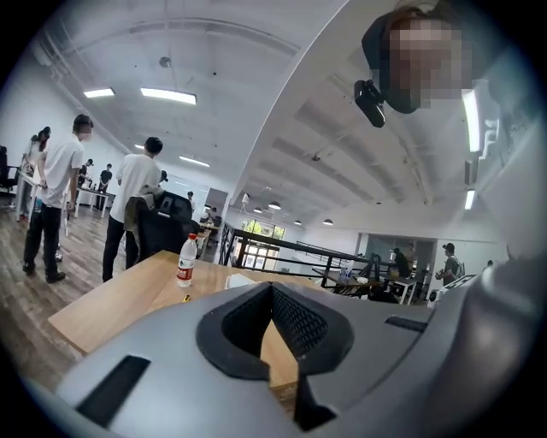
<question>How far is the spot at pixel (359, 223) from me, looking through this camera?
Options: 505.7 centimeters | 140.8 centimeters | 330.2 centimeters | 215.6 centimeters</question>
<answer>505.7 centimeters</answer>
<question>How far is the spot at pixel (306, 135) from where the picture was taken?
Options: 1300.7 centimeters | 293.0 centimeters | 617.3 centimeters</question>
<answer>293.0 centimeters</answer>
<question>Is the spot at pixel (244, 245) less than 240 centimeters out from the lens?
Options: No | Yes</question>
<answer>Yes</answer>
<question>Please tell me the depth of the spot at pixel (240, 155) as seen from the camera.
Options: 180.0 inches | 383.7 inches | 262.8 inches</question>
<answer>180.0 inches</answer>
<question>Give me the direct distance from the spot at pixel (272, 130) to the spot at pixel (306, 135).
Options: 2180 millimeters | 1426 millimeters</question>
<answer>2180 millimeters</answer>
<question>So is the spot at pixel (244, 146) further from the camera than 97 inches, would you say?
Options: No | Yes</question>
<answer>Yes</answer>
